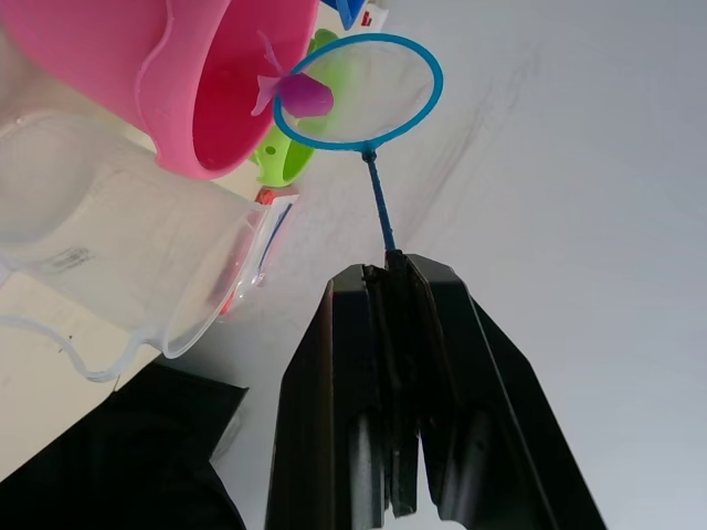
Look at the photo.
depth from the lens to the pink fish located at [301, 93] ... 19.8 cm
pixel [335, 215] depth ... 83.7 cm
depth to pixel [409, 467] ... 7.0 cm
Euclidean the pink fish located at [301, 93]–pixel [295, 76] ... 0.8 cm
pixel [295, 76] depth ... 19.7 cm
